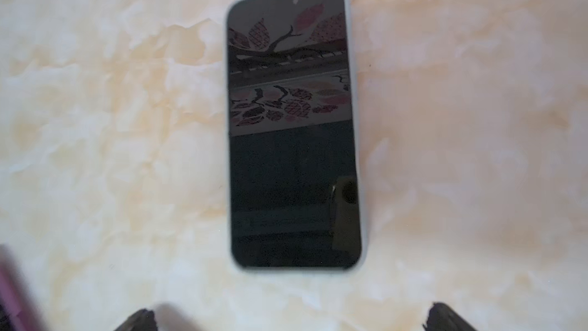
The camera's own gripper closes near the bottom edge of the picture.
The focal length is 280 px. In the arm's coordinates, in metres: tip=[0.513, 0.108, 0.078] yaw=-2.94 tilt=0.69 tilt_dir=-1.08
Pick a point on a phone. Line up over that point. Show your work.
Phone: pixel (292, 103)
Where the gripper would land: (312, 282)
Error right in the picture ~ -0.007 m
Error up in the picture ~ 0.090 m
Picture right, in the arm's axes = (cos(yaw), sin(yaw)) = (cos(-2.94), sin(-2.94)) = (-0.980, -0.200)
Picture up, in the arm's axes = (-sin(yaw), cos(yaw)) = (0.200, -0.980)
Move = error right * picture right + error up * picture up = -0.007 * (-0.980, -0.200) + 0.090 * (0.200, -0.980) = (0.025, -0.087) m
New position = tip + move = (0.513, 0.108) + (0.025, -0.087) = (0.538, 0.021) m
Distance to move = sqrt(0.025**2 + (-0.087)**2) = 0.091 m
Lined up before moving (within 0.02 m)? 0.091 >= 0.02, so no
